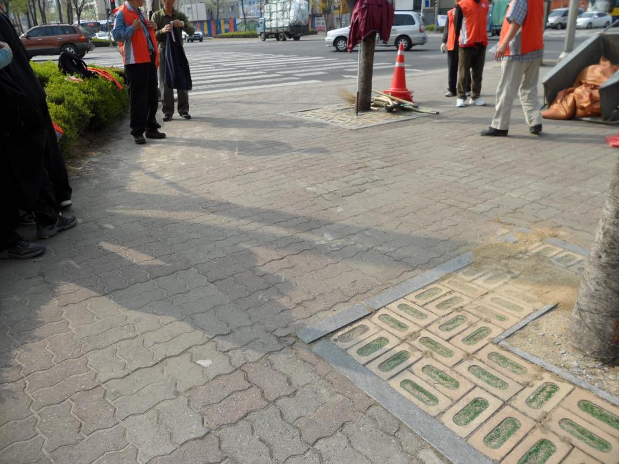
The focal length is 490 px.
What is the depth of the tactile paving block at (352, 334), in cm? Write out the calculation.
Opposite edges: (335, 344), (374, 323)
Real size: about 25.2 cm
Size in the image = sqrt((374 - 335)^2 + (344 - 323)^2) = 44 px
Depth = focal length * real size / size in the image = 490 * 25.2 / 44 = 280.6 cm
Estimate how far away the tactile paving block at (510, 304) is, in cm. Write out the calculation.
Opposite edges: (486, 294), (530, 313)
Real size: about 29.2 cm
Size in the image = sqrt((530 - 486)^2 + (313 - 294)^2) = 48 px
Depth = focal length * real size / size in the image = 490 * 29.2 / 48 = 298.1 cm
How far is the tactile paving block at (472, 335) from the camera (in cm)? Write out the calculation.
Opposite edges: (449, 342), (503, 330)
Real size: about 30.5 cm
Size in the image = sqrt((503 - 449)^2 + (342 - 330)^2) = 55 px
Depth = focal length * real size / size in the image = 490 * 30.5 / 55 = 271.7 cm
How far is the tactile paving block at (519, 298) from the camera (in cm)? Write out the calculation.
Opposite edges: (502, 285), (540, 308)
Real size: about 28.2 cm
Size in the image = sqrt((540 - 502)^2 + (308 - 285)^2) = 44 px
Depth = focal length * real size / size in the image = 490 * 28.2 / 44 = 314.0 cm
